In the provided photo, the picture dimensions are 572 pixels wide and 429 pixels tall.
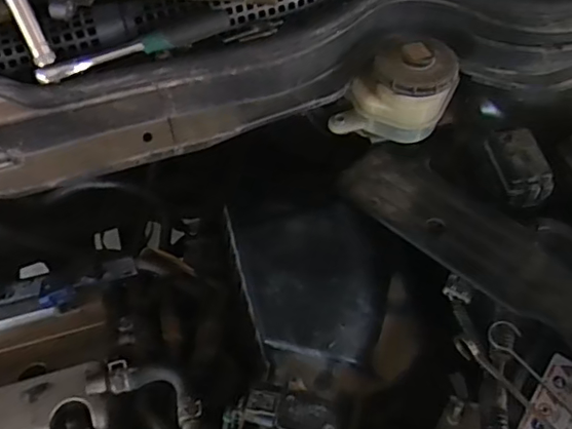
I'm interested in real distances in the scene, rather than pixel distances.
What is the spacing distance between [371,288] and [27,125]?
30.5cm

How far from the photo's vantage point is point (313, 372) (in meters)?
0.461

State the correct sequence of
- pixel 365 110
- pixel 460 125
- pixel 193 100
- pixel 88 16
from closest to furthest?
pixel 88 16, pixel 193 100, pixel 365 110, pixel 460 125

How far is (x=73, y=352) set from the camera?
590 millimetres

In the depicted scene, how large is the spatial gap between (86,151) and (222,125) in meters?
0.113

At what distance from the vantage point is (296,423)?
0.431 m

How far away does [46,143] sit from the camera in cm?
48.0

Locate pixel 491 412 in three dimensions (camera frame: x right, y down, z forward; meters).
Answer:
(0.150, 0.145, 0.419)

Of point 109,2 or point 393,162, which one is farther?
point 393,162

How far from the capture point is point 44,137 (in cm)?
47.3

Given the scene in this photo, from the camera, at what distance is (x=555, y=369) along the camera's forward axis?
0.451 metres

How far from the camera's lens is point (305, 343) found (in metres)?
0.463

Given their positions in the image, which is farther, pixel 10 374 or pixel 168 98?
pixel 10 374

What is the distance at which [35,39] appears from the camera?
409mm

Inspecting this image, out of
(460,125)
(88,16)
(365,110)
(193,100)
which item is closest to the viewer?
(88,16)

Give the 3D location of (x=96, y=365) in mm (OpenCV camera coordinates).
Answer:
(-171, 137, 528)

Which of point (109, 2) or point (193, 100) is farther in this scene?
point (193, 100)

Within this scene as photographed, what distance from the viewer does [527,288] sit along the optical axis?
1.483 feet

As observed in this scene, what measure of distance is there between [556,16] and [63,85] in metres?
0.405

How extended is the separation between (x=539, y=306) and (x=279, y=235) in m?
0.219

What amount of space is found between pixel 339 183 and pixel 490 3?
20.5cm

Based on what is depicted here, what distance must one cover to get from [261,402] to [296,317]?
7.2 cm

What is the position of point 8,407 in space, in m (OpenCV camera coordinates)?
(-0.240, 0.168, 0.509)
